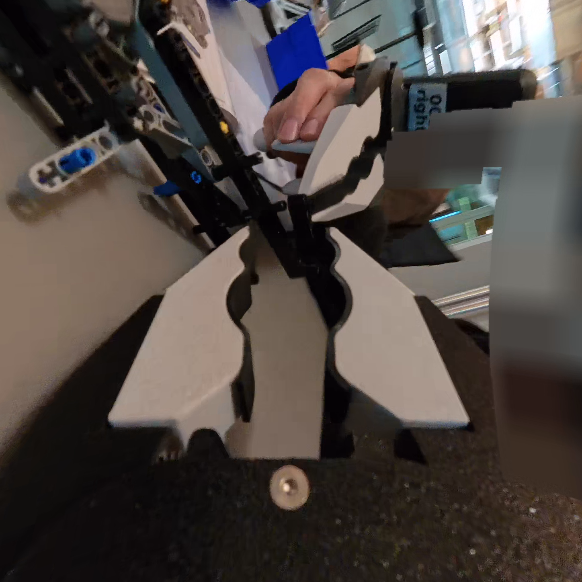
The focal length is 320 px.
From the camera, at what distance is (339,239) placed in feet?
0.403

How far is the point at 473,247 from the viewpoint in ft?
12.751

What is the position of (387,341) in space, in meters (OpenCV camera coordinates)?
(0.024, 0.012, 0.082)

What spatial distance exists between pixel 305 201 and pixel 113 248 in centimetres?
8.1

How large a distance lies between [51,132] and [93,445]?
0.104 meters

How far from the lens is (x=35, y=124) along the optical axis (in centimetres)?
10.2

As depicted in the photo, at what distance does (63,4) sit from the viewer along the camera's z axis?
7.8 cm

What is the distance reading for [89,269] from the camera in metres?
0.108

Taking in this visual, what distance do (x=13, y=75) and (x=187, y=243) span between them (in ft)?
0.285

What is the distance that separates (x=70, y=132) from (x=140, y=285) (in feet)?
0.190

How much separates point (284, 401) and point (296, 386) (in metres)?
0.027

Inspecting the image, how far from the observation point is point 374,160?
0.671ft

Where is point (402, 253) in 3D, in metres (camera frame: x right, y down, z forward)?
(0.409, -0.142, 1.168)

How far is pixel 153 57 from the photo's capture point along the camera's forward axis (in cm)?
10.6

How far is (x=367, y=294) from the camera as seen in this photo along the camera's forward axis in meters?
0.096

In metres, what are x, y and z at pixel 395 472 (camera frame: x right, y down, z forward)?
(0.017, 0.029, 0.054)

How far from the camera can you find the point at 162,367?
0.075m
